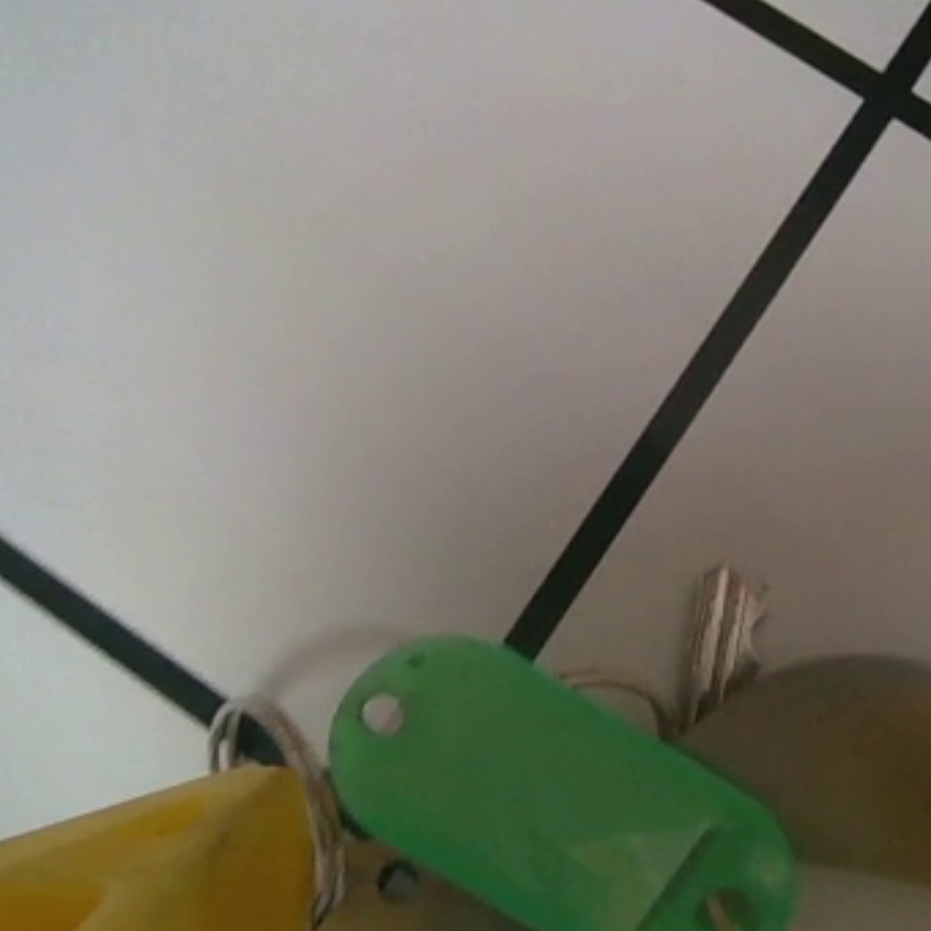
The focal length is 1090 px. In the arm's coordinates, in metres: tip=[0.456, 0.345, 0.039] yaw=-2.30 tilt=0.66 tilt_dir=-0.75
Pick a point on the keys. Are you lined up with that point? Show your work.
Keys: at (554, 809)
Going straight down, the gripper lands at: (645, 802)
Error right in the image ≈ -0.008 m
Error up in the image ≈ 0.000 m
Image right, in the arm's axes = (cos(yaw), sin(yaw)) = (cos(-2.30), sin(-2.30)) = (-0.666, -0.746)
Image up, in the arm's axes = (-sin(yaw), cos(yaw)) = (0.746, -0.666)
Move = error right × image right + error up × image up = -0.008 × (-0.666, -0.746) + 0.000 × (0.746, -0.666) = (0.005, 0.006) m
Goal = tip + move = (0.456, 0.345) + (0.005, 0.006) = (0.461, 0.351) m
Distance to move = √(0.005² + 0.006²) = 0.008 m
Lined up (within 0.02 m)? 0.008 < 0.02, so yes
